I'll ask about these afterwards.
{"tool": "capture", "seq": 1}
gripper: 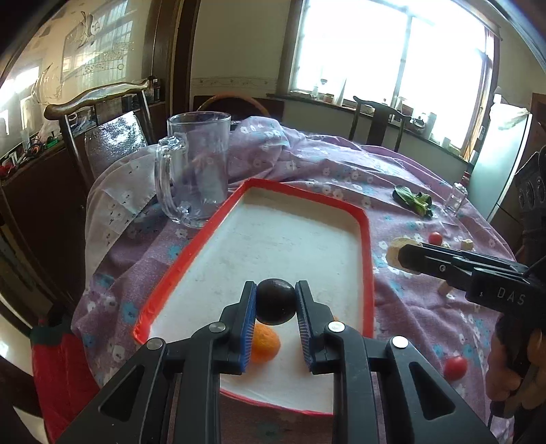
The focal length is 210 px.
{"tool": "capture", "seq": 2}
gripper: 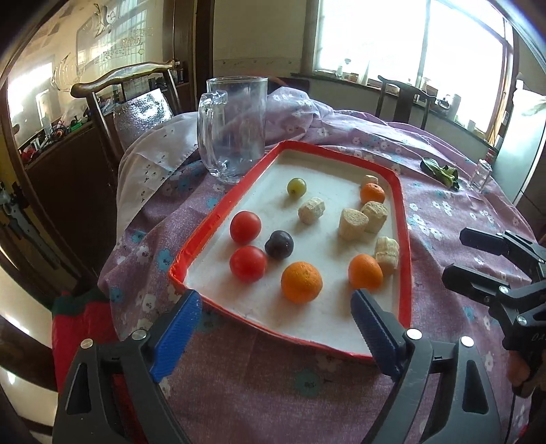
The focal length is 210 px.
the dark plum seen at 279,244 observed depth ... 19.7 cm
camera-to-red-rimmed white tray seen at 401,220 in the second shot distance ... 23.8 cm
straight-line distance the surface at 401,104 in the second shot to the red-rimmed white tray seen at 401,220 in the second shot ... 142.7 cm
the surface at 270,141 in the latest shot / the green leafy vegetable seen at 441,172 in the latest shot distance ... 41.1 cm
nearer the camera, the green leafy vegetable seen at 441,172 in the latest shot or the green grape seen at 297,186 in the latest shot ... The green grape
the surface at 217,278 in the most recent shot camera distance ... 19.1 cm
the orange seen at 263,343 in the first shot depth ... 15.5 cm
